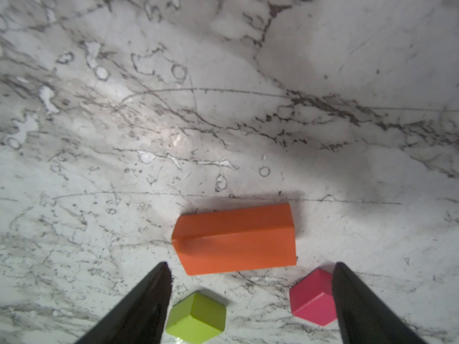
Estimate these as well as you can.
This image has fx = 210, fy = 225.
The green cube at x=198, y=315: which way does the pink cube at x=310, y=294 have to move to get there, right or left?
left
Would the orange block at x=243, y=239 be close enough for the gripper if its fingertips can move just 30 mm?
yep
Within the camera frame, is the pink cube at x=310, y=294 situated up or down from the orange block at x=243, y=239?
down
Would a 42 mm advance along the gripper axis move the fingertips beyond the level of the green cube at x=198, y=315?
yep
